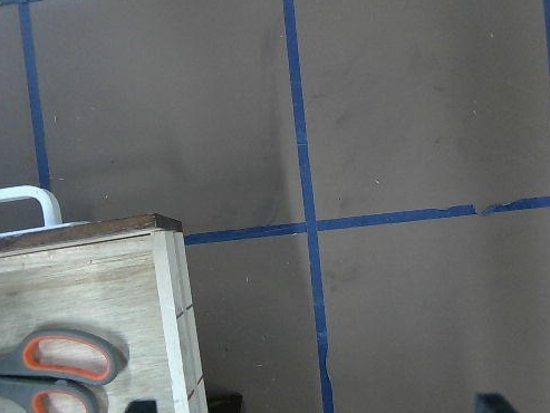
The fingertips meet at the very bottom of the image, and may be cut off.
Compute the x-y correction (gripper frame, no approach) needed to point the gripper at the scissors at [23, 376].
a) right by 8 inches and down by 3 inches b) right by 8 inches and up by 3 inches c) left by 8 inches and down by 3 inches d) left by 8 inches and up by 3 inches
c
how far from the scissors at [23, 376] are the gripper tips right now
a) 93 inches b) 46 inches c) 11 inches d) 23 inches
c
